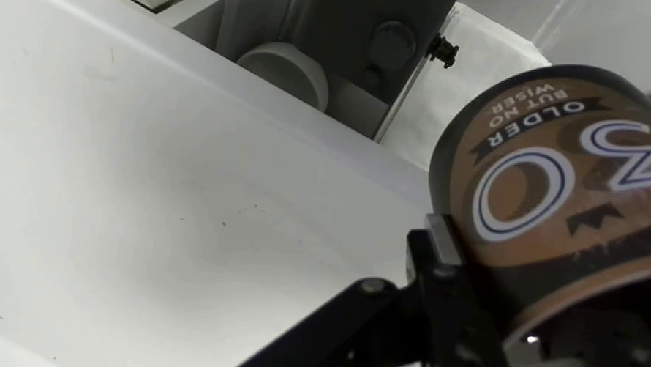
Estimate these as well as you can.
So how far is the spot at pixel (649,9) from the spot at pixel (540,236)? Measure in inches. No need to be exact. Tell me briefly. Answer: My estimate is 14 inches.
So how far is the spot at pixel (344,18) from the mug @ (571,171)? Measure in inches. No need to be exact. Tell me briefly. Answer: My estimate is 9 inches.
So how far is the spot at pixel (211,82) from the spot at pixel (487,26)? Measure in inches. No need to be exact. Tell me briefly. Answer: My estimate is 9 inches.
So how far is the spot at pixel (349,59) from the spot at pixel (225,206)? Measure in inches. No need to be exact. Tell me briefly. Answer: My estimate is 6 inches.
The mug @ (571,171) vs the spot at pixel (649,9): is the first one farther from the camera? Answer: no
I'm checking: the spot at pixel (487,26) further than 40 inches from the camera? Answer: no
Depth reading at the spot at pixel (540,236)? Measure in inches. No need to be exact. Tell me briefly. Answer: It's 5 inches away.
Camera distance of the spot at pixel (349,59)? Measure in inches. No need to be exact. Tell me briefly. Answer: That's 13 inches.
